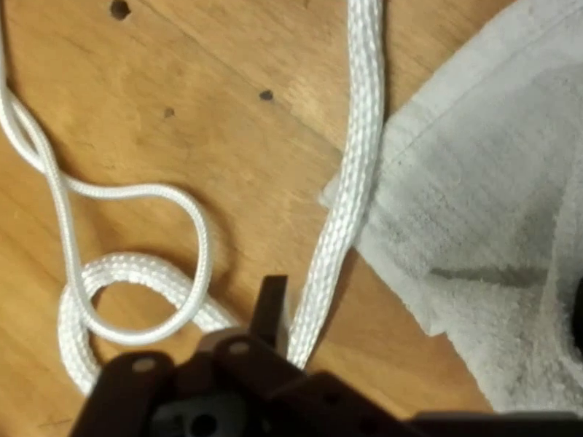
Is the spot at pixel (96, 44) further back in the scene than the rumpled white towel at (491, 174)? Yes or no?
Yes.
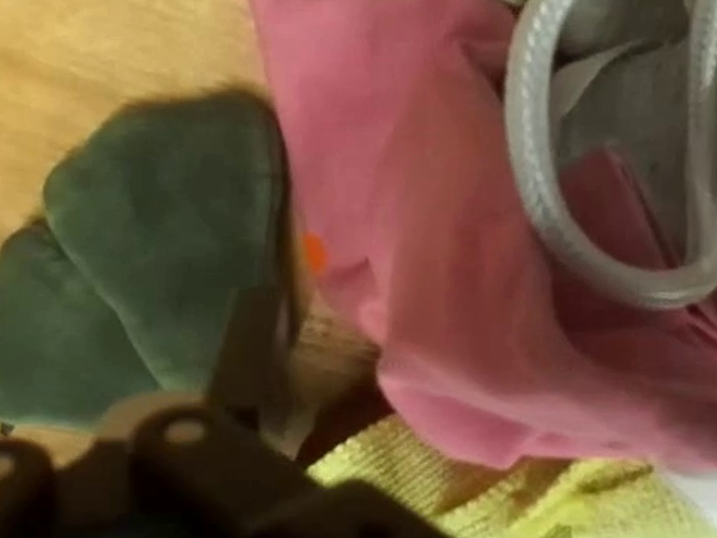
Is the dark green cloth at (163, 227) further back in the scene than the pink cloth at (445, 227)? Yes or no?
Yes.
